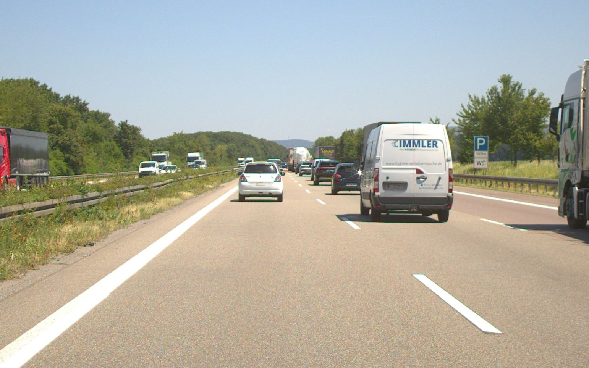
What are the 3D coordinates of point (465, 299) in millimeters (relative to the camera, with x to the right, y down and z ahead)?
(1908, 1279, 14669)

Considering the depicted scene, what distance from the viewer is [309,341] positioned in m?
11.1

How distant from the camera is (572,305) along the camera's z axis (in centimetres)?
1427

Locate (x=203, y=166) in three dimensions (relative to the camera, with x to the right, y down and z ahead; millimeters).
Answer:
(-5099, -954, 72818)

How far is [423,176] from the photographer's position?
103ft

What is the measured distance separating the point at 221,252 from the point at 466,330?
10.1 meters

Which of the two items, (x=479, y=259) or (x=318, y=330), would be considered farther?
(x=479, y=259)

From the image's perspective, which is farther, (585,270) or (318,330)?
(585,270)

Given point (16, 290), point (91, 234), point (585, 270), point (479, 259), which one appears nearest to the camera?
point (16, 290)

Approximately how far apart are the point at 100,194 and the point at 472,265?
44.0ft

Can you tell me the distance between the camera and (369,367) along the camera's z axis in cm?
980

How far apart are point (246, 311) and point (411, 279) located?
4.30 metres

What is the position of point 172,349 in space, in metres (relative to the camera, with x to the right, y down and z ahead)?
(-1.00, 1.34, 10.72)

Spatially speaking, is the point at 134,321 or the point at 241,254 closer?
the point at 134,321

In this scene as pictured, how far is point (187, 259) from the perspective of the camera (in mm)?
20044

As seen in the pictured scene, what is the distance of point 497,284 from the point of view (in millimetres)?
16581

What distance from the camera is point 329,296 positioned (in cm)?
1507

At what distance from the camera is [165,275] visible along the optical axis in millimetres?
17408

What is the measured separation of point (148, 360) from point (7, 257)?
29.1ft

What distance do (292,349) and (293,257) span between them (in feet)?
33.3

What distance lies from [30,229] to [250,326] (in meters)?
10.1

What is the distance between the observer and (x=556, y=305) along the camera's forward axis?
1430 cm

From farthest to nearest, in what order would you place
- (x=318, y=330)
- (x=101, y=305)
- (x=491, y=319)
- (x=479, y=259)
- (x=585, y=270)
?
(x=479, y=259), (x=585, y=270), (x=101, y=305), (x=491, y=319), (x=318, y=330)
